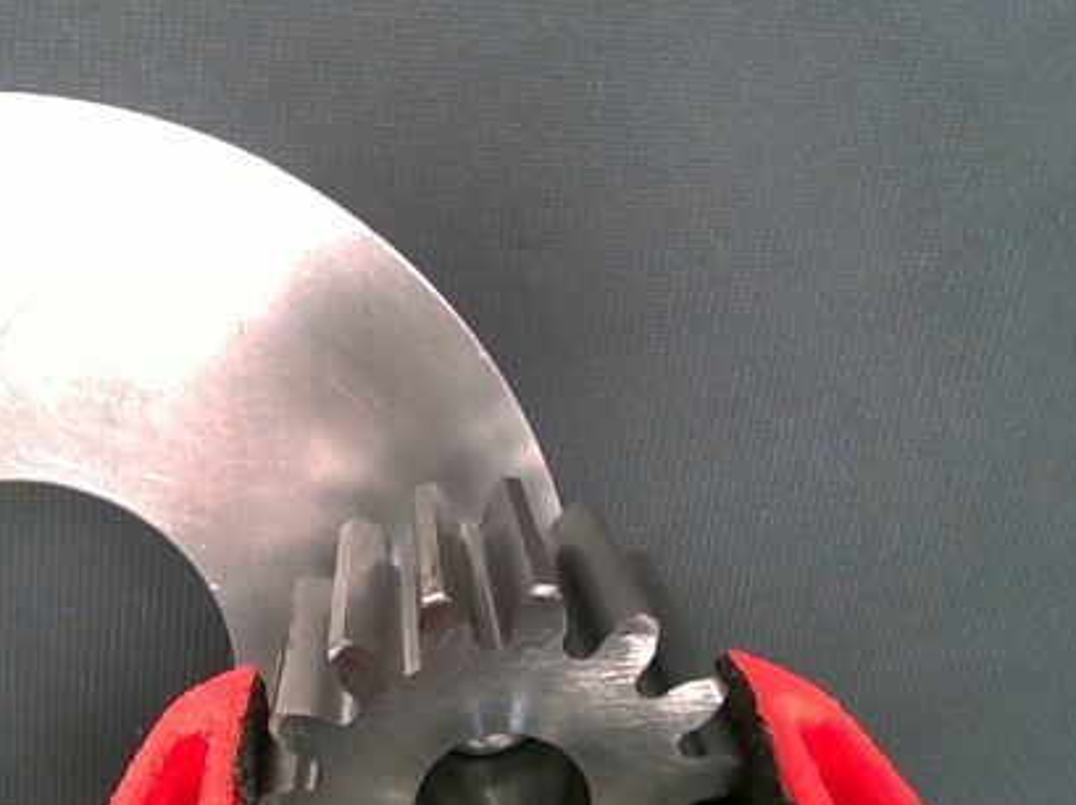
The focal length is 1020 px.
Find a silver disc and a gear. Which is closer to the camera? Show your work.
Silver disc: at (117, 309), depth ≈ 11.5 cm
Gear: at (490, 761), depth ≈ 9.4 cm
Comparison: 9.4 < 11.5
Closer to the camera: gear
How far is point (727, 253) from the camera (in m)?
0.123
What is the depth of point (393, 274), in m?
0.116
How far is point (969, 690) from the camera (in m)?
0.141
